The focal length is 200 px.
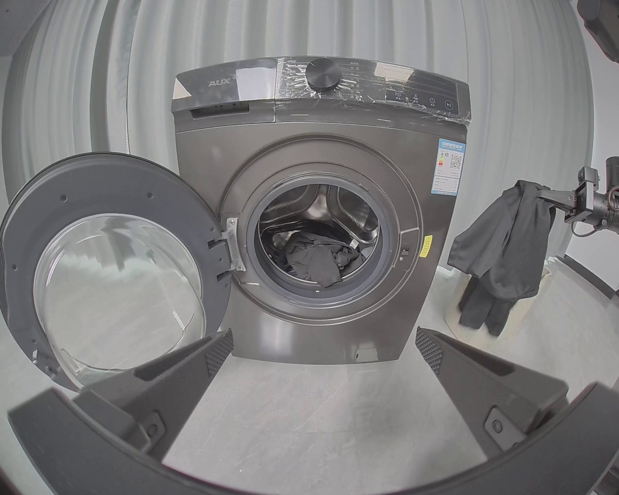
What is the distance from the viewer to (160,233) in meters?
0.277

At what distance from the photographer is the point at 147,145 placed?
2.586 feet

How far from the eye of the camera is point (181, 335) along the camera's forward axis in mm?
351

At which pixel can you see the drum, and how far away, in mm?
(316, 246), 602 mm

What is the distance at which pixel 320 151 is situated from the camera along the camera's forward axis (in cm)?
33.3

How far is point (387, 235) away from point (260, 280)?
31.1cm

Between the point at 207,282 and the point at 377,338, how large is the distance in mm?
488

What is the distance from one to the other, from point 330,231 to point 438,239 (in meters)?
0.377

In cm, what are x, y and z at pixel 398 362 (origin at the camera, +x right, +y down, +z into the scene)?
(31.8, 42.8, 62.8)

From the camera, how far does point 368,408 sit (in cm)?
49.3

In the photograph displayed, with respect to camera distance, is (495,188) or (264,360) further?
(495,188)

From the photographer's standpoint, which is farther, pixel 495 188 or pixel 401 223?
pixel 495 188

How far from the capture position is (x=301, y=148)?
332mm

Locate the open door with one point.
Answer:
[108,260]

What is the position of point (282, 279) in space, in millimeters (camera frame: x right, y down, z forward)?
(-75, 89, 537)

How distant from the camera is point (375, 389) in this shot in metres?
0.550

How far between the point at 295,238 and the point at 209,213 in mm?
330

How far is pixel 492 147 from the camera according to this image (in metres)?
0.753

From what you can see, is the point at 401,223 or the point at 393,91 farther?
the point at 401,223
